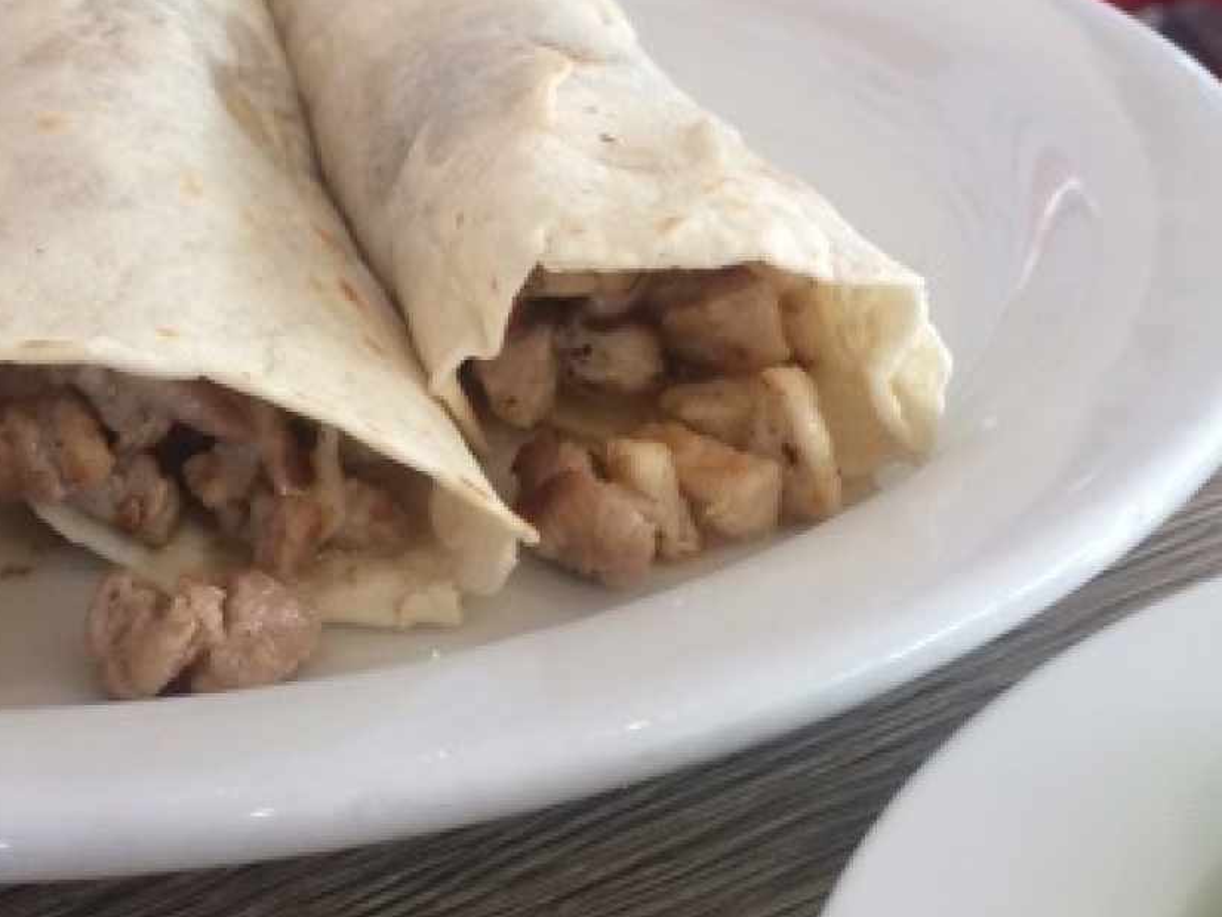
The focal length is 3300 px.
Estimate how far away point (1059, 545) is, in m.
0.387
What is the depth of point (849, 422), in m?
0.438
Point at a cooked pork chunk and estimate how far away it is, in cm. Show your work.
Location: (522, 374)
Edges: (510, 427), (535, 319)
Size in the image = √((535 - 510)² + (427 - 319)²) = 111 px
True size ≈ 1.5 cm
Distance = focal length · true size / size in the image = 3300 · 1.5 / 111 = 44.6 cm
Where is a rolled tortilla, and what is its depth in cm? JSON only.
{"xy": [126, 182], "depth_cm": 45.1}
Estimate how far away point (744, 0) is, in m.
0.585
